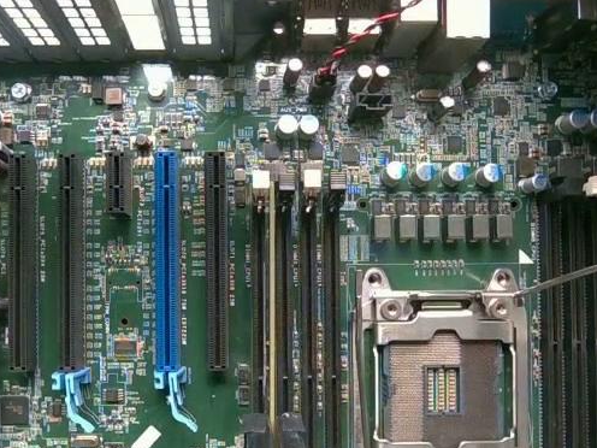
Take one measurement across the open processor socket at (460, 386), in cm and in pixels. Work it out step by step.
Real size ≈ 7.5 cm
Opposite edges: (356, 386), (528, 386)
Size in pixels = 528 - 356 = 172 px
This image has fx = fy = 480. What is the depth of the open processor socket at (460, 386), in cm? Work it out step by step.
Depth = focal length · real size / size in pixels = 480 · 7.5 / 172 = 20.9 cm
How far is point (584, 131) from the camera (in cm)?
20.8
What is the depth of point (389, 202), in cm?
20.8
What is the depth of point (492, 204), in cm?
20.8
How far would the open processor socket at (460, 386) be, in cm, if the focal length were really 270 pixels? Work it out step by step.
Depth = focal length · real size / size in pixels = 270 · 7.5 / 172 = 11.8 cm
